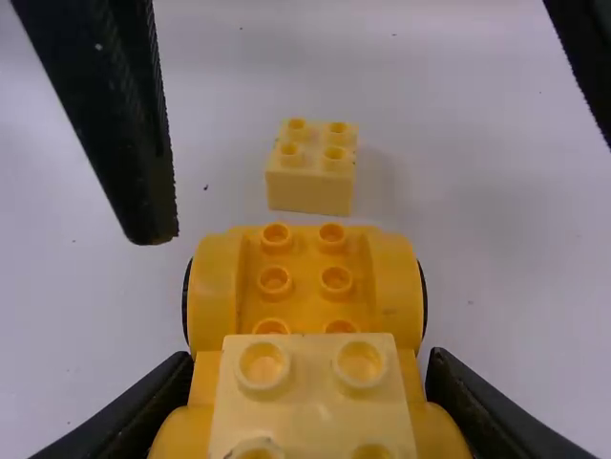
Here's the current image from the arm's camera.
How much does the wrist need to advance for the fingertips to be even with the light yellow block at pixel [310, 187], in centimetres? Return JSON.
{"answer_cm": 6.3}
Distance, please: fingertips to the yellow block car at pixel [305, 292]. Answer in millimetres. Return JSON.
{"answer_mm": 20}
